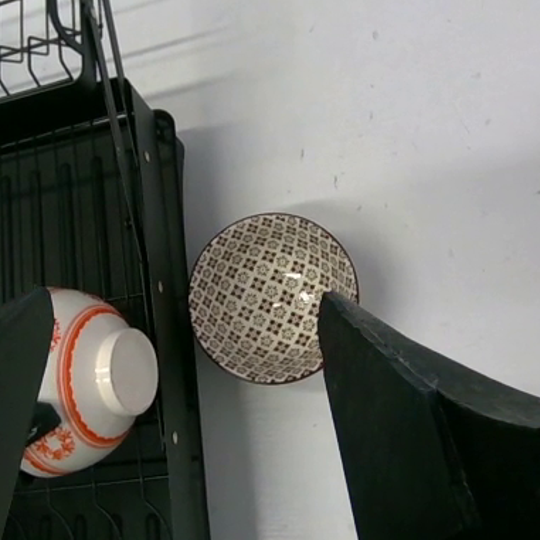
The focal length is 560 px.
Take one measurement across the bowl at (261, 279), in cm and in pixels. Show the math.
Real size: about 11.7 cm
Edge pixels: (227, 371), (310, 221)
Apparent size = sqrt((310 - 227)^2 + (371 - 221)^2) = 171 px
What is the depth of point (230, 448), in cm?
42.0
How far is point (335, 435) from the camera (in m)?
0.401
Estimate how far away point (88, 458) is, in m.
0.313
